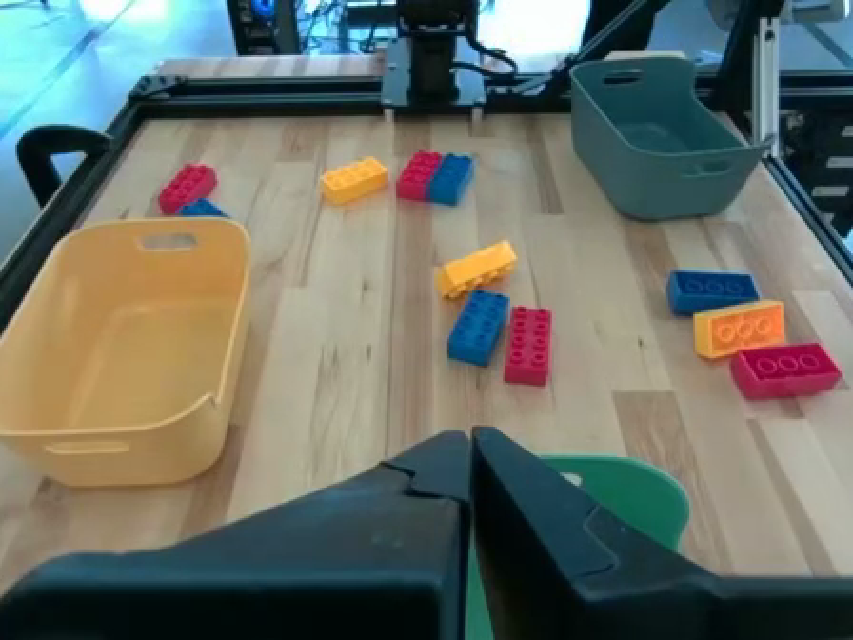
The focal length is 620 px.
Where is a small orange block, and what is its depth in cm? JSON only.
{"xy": [743, 326], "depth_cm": 46.1}
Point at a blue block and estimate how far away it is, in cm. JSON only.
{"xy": [701, 292], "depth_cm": 48.8}
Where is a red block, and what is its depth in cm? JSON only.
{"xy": [528, 359], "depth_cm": 44.8}
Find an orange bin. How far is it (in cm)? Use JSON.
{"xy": [101, 393], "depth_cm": 45.1}
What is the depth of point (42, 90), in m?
2.644
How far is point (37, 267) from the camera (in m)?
0.548
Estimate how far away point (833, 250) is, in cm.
55.7
